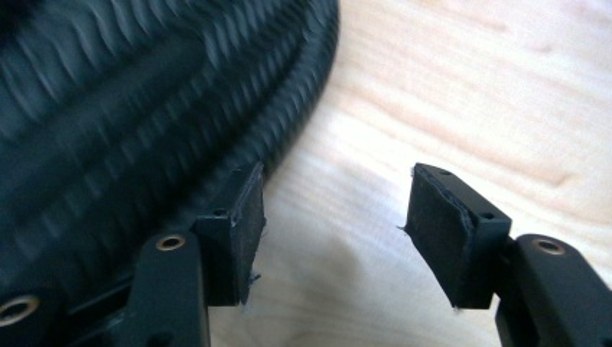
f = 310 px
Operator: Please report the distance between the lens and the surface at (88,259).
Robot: It's about 86 mm away.
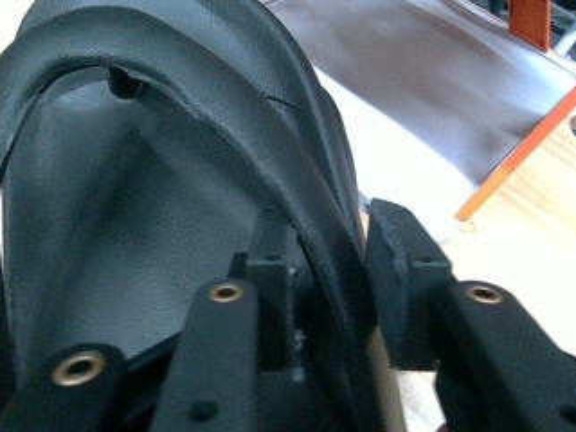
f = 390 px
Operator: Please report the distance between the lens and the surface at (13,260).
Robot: It's about 147 mm away.
